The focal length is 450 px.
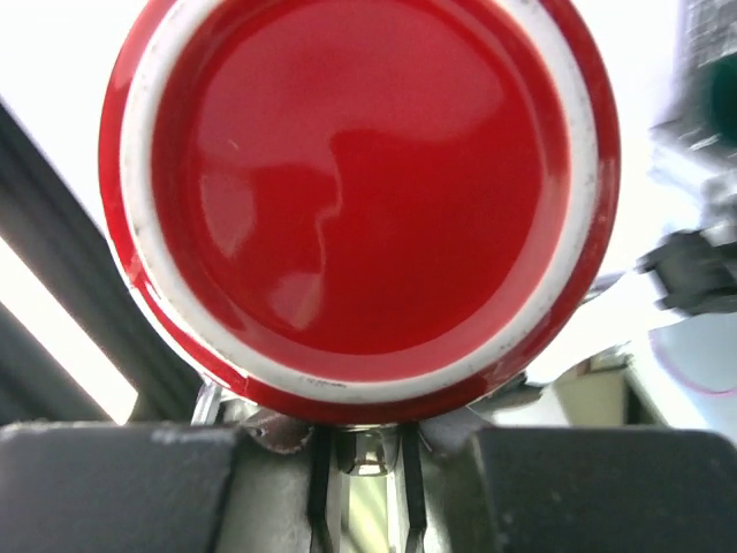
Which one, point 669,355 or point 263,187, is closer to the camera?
point 263,187

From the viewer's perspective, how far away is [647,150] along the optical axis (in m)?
0.728

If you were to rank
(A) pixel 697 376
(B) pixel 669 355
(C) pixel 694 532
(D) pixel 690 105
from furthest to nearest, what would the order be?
(B) pixel 669 355 → (A) pixel 697 376 → (D) pixel 690 105 → (C) pixel 694 532

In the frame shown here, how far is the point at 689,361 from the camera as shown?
779 mm

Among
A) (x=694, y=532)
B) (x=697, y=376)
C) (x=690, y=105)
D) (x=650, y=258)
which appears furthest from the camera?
(x=697, y=376)

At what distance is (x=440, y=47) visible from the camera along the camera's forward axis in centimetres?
7.1

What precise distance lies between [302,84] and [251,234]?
25mm

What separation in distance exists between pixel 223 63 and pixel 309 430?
6.1cm

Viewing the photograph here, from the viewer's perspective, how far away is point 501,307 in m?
0.075

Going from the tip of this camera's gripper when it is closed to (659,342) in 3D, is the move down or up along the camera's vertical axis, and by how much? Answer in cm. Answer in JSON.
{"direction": "down", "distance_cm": 10.1}

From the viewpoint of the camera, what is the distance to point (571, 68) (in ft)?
0.227

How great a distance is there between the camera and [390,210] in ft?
0.243

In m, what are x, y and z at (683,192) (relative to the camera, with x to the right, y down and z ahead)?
(0.467, -0.133, 0.670)

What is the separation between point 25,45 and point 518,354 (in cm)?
74.1

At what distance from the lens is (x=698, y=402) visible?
78.5cm

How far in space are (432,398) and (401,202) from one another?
0.107 feet

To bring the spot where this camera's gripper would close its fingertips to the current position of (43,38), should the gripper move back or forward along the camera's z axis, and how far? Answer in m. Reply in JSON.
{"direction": "forward", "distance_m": 0.406}

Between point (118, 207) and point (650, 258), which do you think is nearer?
point (118, 207)

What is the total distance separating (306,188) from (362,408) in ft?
0.122

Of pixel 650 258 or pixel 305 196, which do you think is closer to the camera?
pixel 305 196

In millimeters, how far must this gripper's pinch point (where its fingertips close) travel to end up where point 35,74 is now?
695

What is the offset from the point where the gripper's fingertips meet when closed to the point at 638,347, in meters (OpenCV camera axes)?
(0.585, 0.125, 0.832)

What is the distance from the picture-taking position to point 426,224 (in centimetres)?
7.4

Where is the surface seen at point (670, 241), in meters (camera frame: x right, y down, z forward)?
(0.323, -0.044, 0.485)

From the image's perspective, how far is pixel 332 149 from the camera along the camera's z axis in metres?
0.073

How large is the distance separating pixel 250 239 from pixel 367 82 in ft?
0.104

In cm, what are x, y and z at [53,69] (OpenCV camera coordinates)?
(-41.9, -27.8, 58.5)
